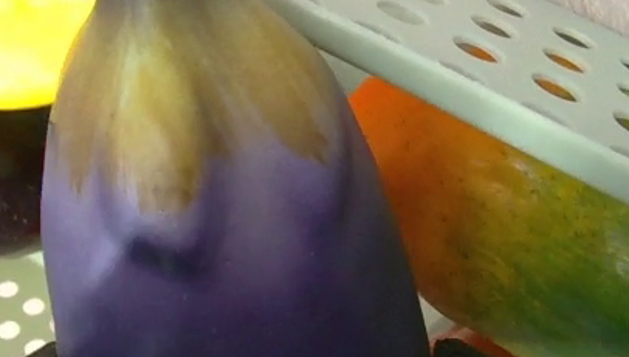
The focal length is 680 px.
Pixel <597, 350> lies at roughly 137 millimeters from the camera.
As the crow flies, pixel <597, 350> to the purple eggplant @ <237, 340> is 83 millimeters.
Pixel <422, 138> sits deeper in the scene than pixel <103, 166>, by 50 millimeters.
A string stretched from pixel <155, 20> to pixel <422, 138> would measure 67 millimeters.
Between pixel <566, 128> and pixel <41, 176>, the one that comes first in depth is pixel <566, 128>.
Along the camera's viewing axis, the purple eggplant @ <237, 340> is 90 millimeters out.
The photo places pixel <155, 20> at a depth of 89 millimeters.
